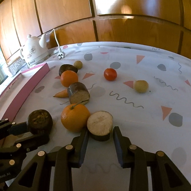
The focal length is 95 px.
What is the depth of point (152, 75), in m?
0.203
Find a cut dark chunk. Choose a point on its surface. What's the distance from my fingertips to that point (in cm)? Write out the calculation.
Where the fingertips would meet: at (101, 129), depth ~ 12.9 cm
Cut dark chunk: at (100, 125), depth ~ 11.1 cm
Ahead = object depth - fingertip depth = 11.1 - 12.9 = -1.8 cm
Right of the fingertips ~ -0.2 cm
Down from the fingertips ~ -1.1 cm
Straight-line distance = sqrt(ahead**2 + right**2 + down**2) = sqrt((-1.8)**2 + (-0.2)**2 + (-1.1)**2) = 2.1 cm
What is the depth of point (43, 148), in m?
0.111
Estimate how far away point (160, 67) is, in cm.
22.0
